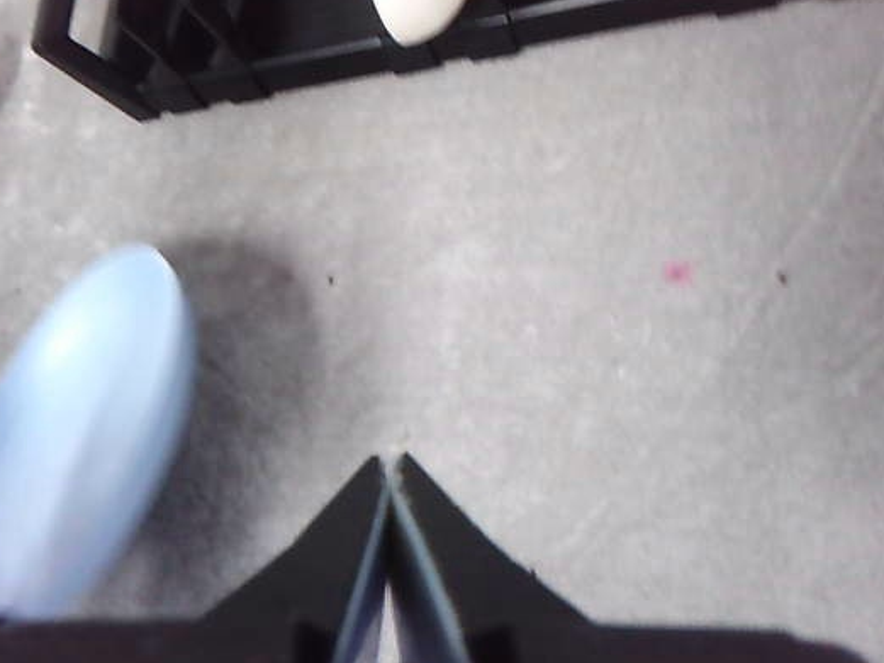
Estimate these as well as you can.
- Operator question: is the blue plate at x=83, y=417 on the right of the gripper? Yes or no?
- No.
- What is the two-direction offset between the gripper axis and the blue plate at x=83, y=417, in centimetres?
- Left 14.8 cm, down 10.1 cm.
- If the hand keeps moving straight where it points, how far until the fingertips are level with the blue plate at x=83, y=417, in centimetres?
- About 21.2 cm.
